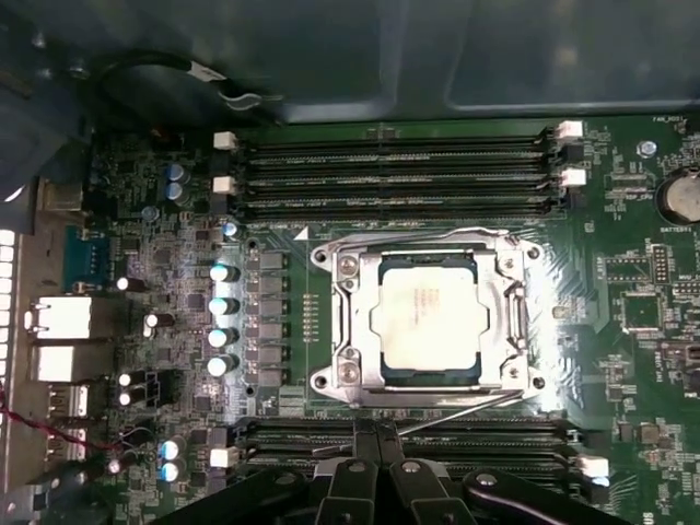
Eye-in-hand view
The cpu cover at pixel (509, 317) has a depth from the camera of 0.18 meters.
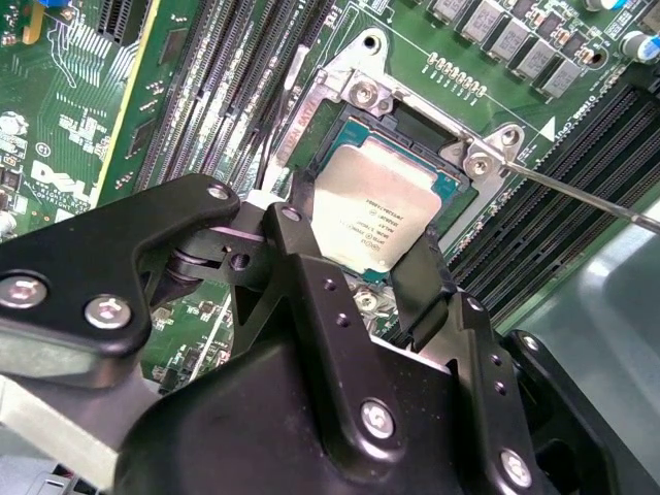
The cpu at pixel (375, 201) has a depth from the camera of 0.14 meters.
